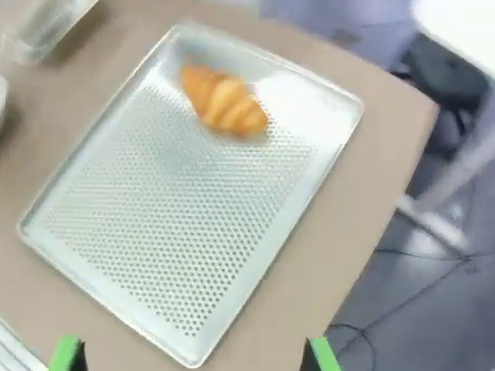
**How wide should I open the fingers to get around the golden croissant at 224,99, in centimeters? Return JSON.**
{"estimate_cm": 7.8}

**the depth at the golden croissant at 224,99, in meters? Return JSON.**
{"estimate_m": 0.453}

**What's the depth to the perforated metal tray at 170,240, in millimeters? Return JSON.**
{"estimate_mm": 468}

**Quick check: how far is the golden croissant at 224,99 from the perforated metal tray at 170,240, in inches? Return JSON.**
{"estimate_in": 7.4}

